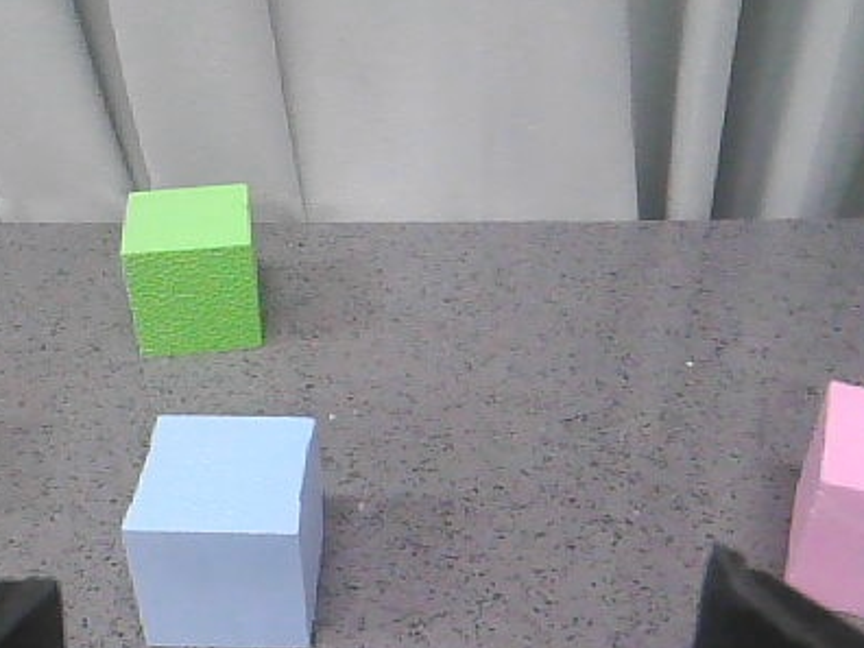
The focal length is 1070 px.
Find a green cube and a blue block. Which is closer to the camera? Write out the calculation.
Green cube: at (188, 236), depth ≈ 50.8 cm
Blue block: at (223, 524), depth ≈ 35.5 cm
Depths: 35.5 < 50.8
Closer to the camera: blue block
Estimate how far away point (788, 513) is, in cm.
43.6
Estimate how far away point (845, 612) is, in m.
0.39
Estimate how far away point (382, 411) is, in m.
0.50
